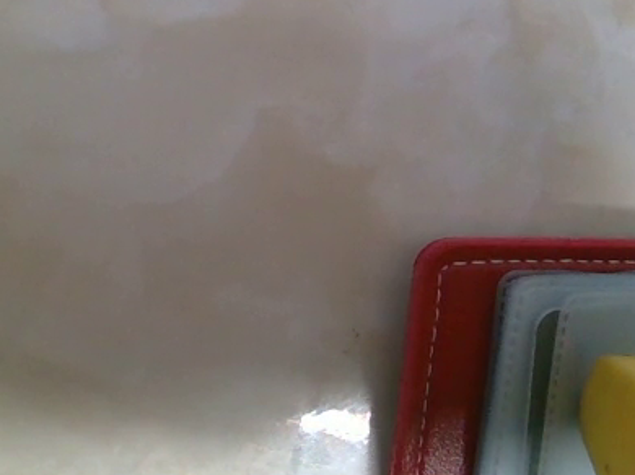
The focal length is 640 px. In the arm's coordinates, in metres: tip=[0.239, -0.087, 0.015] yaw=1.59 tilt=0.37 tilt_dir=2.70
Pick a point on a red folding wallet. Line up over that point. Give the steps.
Red folding wallet: pixel (459, 274)
Going straight down, the gripper lands at: (258, 364)
Gap right in the picture ≈ 0.030 m
Gap up in the picture ≈ 0.014 m
Picture right, in the arm's axes = (cos(yaw), sin(yaw)) = (cos(1.59), sin(1.59)) = (-0.019, 1.000)
Picture up, in the arm's axes = (-sin(yaw), cos(yaw)) = (-1.000, -0.019)
Move = gap right * picture right + gap up * picture up = 0.030 * (-0.019, 1.000) + 0.014 * (-1.000, -0.019) = (-0.015, 0.030) m
Target = tip + move = (0.239, -0.087) + (-0.015, 0.030) = (0.224, -0.057) m
Length of the move = sqrt((-0.015)^2 + 0.030^2) = 0.034 m
Lined up before the move (within 0.02 m)? 0.034 >= 0.02, so no
